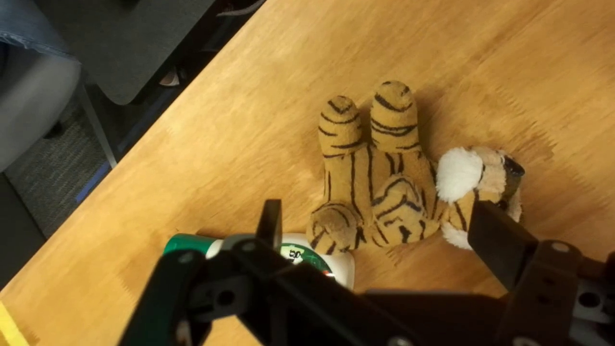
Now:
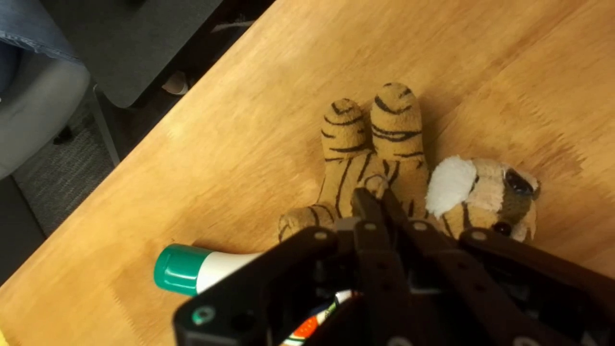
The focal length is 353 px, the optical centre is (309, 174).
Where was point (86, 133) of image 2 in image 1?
[77, 126]
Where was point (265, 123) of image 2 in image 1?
[261, 118]
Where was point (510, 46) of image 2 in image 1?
[488, 41]
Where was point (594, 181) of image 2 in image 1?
[564, 165]
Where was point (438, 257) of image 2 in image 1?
on the gripper
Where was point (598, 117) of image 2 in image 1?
[567, 105]
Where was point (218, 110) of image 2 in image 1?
[215, 106]
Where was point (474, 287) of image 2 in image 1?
on the gripper
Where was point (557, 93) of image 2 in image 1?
[530, 84]
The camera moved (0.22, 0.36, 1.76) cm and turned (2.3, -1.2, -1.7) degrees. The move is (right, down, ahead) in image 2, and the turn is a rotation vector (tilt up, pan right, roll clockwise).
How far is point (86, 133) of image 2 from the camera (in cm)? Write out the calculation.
Same point in image 1: (77, 126)
Lens distortion: small
Corrected for the turn = (77, 126) rotated by (-2.3, 1.2, 1.7) degrees = (90, 134)
Parallax in x = 90 - 86 = 4 px, too small to triangulate
Estimated depth ≈ 132.7 cm
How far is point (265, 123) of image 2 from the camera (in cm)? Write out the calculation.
Same point in image 1: (261, 118)
Lens distortion: small
Corrected for the turn = (261, 118) rotated by (-2.3, 1.2, 1.7) degrees = (270, 131)
Parallax in y = 131 - 123 = 8 px, too small to triangulate
Estimated depth ≈ 27.0 cm
